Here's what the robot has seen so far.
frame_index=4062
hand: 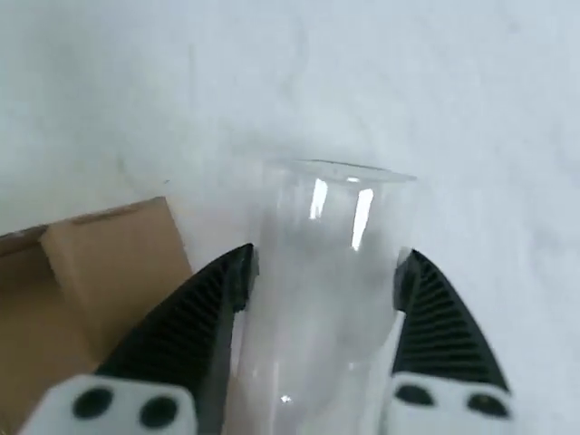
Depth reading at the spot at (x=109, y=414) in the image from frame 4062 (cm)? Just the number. 7
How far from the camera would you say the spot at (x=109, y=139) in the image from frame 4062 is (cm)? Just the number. 16
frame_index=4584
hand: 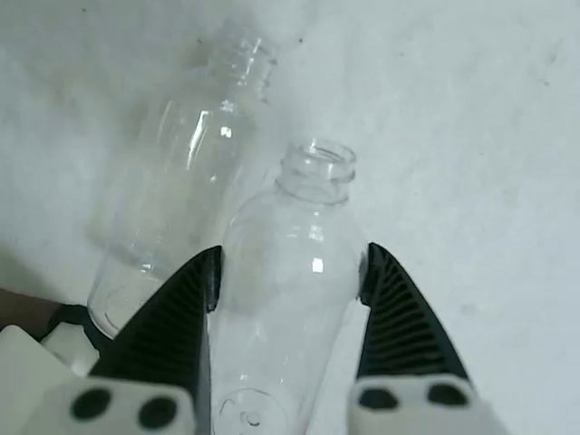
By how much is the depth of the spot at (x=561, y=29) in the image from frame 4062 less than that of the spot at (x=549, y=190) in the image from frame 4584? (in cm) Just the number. 5
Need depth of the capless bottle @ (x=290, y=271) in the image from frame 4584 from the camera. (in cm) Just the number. 16
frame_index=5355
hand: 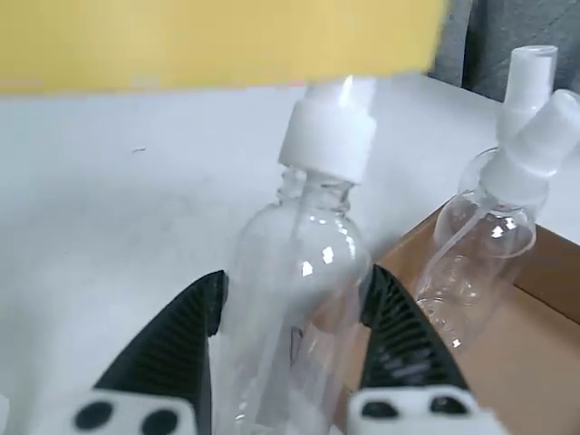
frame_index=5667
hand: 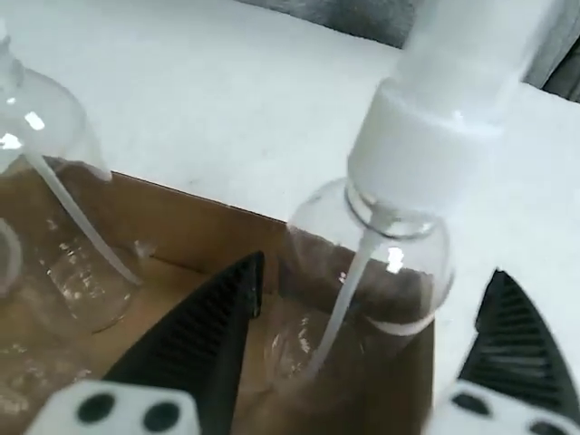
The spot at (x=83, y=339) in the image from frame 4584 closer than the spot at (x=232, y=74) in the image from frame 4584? No
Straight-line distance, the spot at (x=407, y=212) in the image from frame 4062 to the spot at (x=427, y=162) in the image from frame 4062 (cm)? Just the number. 2
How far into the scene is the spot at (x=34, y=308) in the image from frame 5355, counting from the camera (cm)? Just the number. 25
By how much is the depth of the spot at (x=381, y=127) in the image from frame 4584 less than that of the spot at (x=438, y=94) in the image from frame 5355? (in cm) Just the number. 31
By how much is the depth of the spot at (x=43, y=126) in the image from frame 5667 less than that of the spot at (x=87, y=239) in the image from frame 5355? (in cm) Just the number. 18
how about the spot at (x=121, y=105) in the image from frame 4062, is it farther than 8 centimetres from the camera Yes
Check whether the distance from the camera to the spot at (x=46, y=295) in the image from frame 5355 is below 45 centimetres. Yes
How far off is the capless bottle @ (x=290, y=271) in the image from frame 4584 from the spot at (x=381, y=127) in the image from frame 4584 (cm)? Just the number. 7
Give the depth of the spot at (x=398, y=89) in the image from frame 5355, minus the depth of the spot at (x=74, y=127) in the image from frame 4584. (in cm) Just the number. 33
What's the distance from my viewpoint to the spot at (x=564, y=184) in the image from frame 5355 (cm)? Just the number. 37
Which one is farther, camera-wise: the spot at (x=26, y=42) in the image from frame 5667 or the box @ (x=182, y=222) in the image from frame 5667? spot at (x=26, y=42) in the image from frame 5667
